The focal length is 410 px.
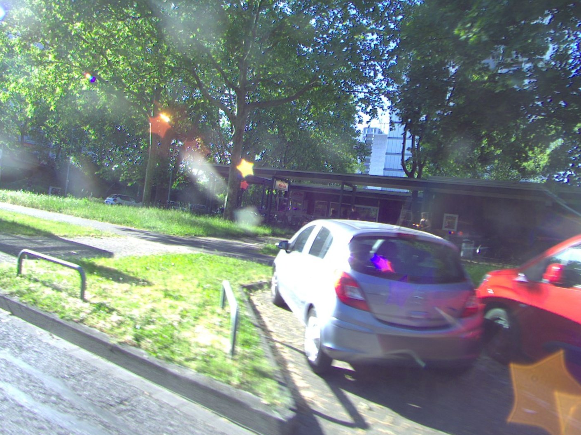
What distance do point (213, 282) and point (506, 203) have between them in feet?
61.6

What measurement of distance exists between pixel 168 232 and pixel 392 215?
2429 cm

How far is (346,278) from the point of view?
3680 millimetres

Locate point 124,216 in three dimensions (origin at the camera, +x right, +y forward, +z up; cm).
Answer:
(-692, 1707, 6)

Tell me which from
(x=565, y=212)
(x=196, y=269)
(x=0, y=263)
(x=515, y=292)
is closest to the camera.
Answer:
(x=515, y=292)

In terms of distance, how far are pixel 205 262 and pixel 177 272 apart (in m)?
1.56

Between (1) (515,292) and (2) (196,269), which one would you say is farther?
(2) (196,269)

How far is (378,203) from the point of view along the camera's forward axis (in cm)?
3313

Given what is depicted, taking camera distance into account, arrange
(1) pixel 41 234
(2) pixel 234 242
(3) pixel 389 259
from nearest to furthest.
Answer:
1. (3) pixel 389 259
2. (1) pixel 41 234
3. (2) pixel 234 242

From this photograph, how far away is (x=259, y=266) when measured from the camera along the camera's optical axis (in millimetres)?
8915

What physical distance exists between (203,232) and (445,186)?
12.4 meters

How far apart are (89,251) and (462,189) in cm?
1727

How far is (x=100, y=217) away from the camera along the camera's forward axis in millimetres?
16754

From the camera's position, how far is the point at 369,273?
12.1 feet

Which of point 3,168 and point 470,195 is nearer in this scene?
point 470,195

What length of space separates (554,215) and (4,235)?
22.2 metres

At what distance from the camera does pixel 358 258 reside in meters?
3.78

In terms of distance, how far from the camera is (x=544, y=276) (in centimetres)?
444

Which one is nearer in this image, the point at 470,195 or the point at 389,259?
the point at 389,259

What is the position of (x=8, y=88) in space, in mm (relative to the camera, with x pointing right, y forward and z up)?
(-13987, 20443, 6158)

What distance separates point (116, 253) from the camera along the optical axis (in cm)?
919

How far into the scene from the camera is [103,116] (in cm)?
3647

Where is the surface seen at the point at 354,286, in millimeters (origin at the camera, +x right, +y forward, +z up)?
(584, 3665, -601)
